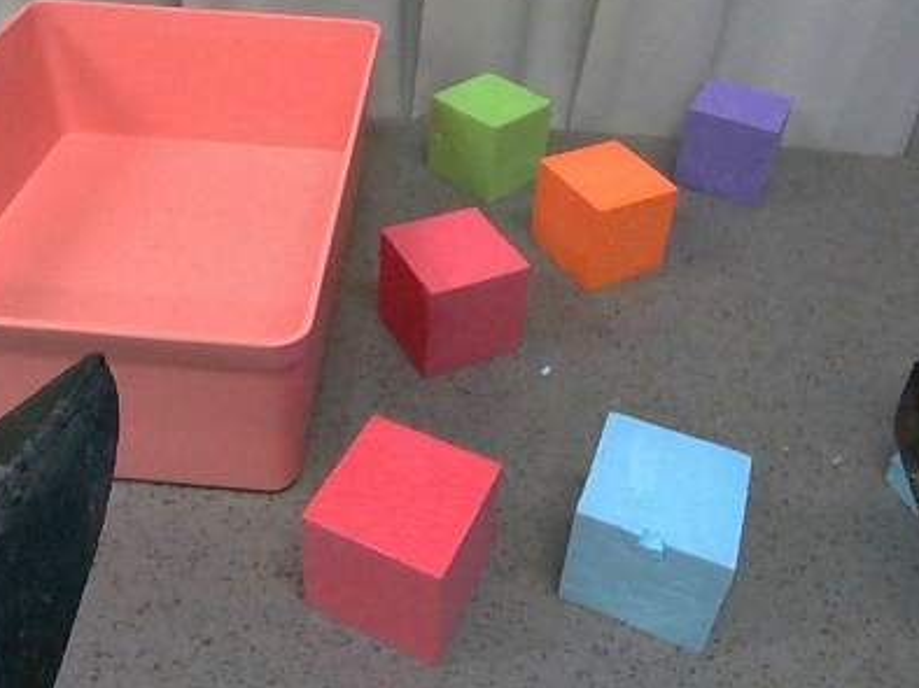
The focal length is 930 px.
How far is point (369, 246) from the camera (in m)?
0.60
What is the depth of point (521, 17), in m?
0.71
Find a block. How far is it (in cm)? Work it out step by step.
Location: (402, 521)
Endpoints: (354, 626), (440, 442)
Size in the image = √((440 - 354)² + (626 - 442)²) = 203 px
Real size ≈ 7.9 cm
Distance from the camera = focal length × real size / size in the image = 930 × 7.9 / 203 = 36.2 cm
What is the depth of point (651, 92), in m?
0.72
